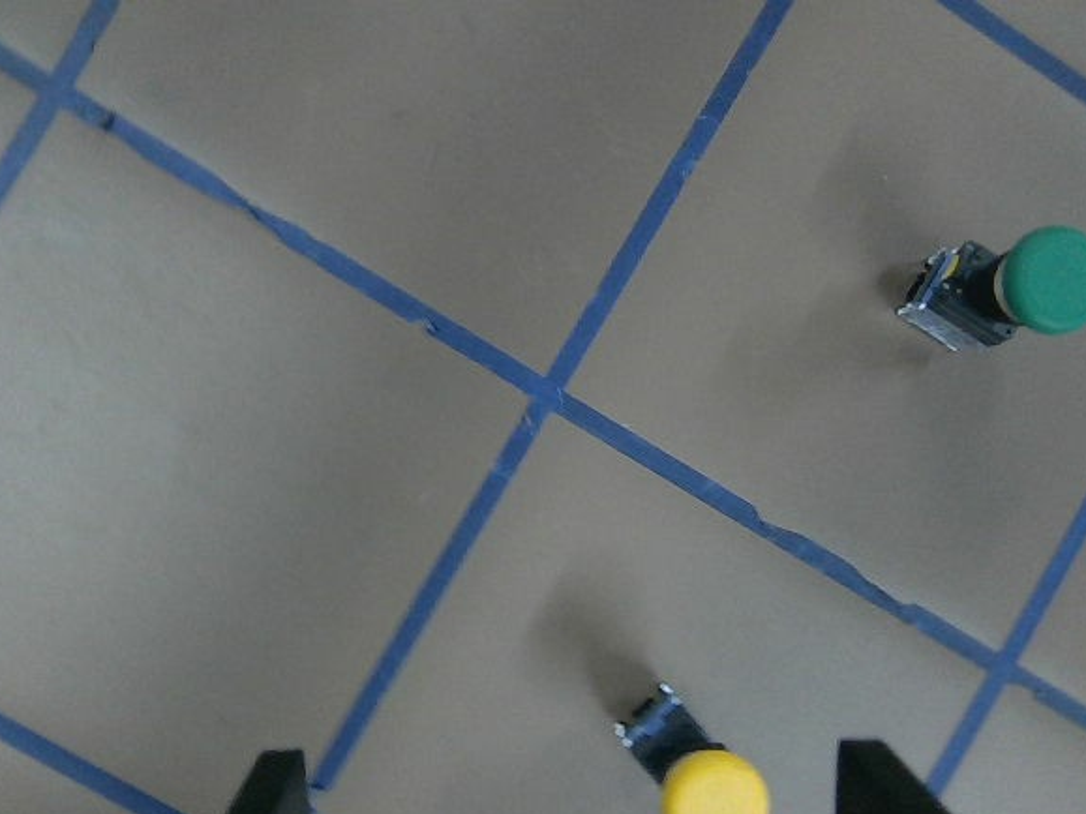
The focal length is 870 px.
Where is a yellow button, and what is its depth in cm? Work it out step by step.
Location: (715, 796)
Edges: (663, 804), (768, 804)
Size in pixels = 768 − 663 = 105 px
Real size ≈ 3.7 cm
Depth = focal length × real size ÷ size in pixels = 870 × 3.7 ÷ 105 = 30.7 cm
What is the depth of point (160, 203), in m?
0.363
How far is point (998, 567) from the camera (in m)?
0.387
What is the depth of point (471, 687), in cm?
38.0
